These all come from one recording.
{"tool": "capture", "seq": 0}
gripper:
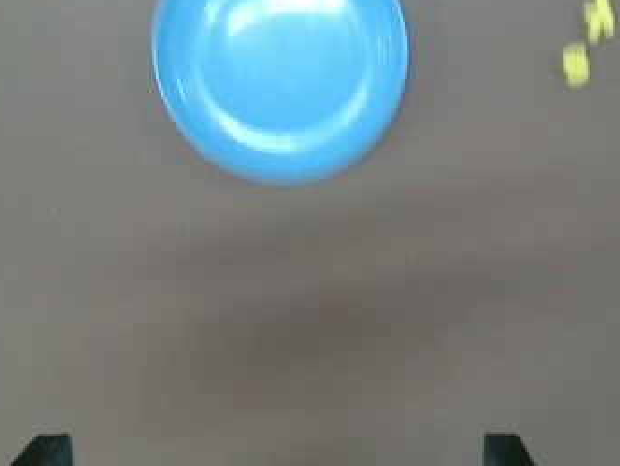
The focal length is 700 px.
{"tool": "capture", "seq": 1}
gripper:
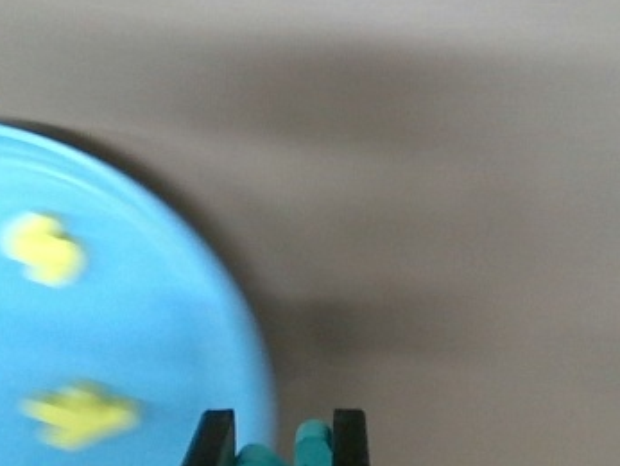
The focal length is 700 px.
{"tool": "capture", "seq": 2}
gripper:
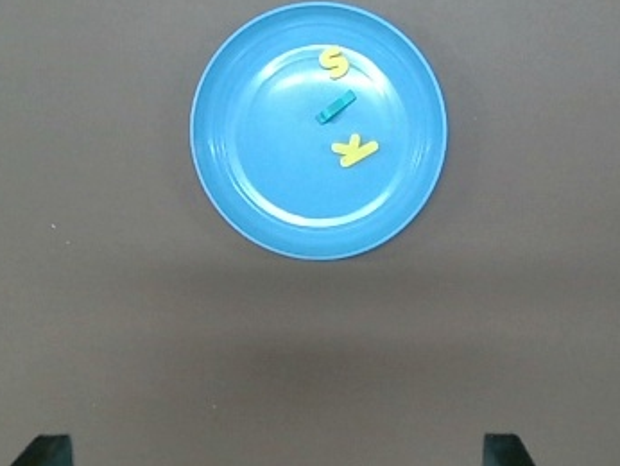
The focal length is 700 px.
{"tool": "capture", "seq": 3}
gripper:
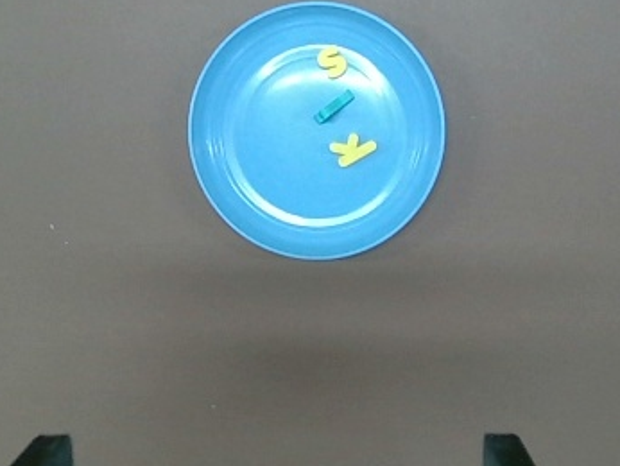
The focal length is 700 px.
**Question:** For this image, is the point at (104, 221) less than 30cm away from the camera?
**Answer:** No.

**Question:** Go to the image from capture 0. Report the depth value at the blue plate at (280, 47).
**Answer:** That's 54.6cm.

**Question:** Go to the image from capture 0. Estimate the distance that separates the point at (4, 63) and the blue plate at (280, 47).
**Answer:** The distance is about 22.6cm.

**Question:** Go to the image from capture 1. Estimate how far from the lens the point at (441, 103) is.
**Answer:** Close to 23.3cm.

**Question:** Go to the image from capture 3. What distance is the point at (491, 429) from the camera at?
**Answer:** Looks like 58.4cm.

